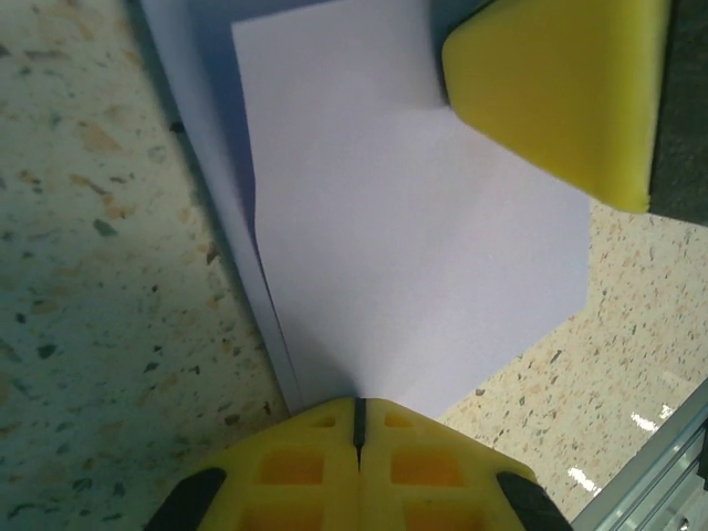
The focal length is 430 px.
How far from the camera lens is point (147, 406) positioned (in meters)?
0.07

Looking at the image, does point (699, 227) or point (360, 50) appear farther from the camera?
point (699, 227)

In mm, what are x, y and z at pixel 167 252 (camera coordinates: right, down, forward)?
(-28, -2, 65)

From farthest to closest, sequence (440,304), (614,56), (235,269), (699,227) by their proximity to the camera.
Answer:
(699,227) → (440,304) → (235,269) → (614,56)

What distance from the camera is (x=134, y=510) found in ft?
0.24

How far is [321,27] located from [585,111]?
0.04m

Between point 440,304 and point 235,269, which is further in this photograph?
point 440,304

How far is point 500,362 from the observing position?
119 mm

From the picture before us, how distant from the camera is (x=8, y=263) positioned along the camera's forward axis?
5.5 centimetres

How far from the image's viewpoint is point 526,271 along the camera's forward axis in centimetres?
11.3

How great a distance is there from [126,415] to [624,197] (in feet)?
0.27

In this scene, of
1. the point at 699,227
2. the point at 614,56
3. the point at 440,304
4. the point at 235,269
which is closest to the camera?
the point at 614,56

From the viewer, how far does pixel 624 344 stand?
0.16 meters

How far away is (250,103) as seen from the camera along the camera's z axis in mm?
65

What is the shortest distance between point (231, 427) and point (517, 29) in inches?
3.17

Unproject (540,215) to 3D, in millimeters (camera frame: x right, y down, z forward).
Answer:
(48, -13, 109)

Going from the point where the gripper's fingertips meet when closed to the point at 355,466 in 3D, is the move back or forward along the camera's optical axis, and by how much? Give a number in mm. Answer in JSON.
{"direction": "back", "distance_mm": 30}

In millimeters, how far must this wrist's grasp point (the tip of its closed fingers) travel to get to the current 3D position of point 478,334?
39

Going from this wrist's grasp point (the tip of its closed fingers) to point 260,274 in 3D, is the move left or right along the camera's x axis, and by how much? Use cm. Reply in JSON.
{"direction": "left", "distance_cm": 1.7}

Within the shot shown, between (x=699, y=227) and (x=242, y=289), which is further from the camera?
(x=699, y=227)

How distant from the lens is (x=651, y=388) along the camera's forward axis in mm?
188

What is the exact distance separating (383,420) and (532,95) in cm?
6.0

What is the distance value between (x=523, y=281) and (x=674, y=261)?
0.298 feet

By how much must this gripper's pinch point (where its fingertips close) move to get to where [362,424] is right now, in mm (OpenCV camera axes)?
(0, -6, -16)

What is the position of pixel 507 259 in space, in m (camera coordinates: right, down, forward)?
(0.038, -0.001, 0.107)

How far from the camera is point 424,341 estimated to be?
0.327 ft
